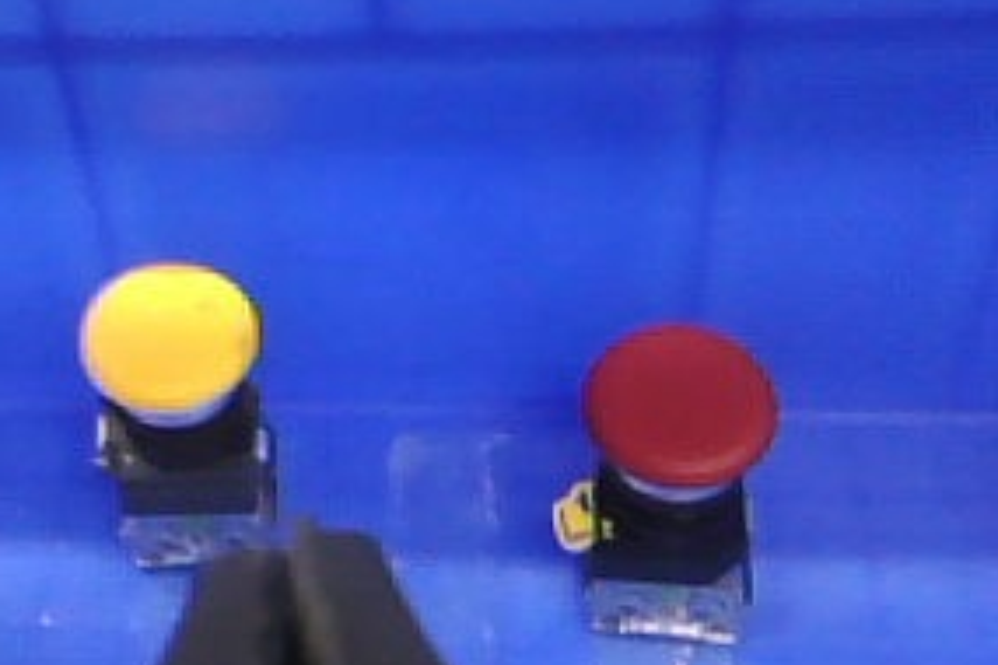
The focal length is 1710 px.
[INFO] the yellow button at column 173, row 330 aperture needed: 4 centimeters
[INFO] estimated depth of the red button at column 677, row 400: 33 centimeters
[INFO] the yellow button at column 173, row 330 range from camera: 36 centimeters
